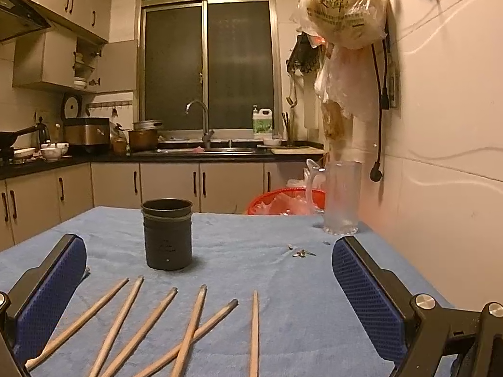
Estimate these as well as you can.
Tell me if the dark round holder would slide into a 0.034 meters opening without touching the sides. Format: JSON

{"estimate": false}

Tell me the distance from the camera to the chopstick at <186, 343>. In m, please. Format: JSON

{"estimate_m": 0.253}

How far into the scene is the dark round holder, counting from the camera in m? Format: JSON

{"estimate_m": 0.425}

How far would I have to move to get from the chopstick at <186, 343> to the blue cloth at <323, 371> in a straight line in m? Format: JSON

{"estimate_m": 0.138}

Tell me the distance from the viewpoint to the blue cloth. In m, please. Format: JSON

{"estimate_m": 0.201}

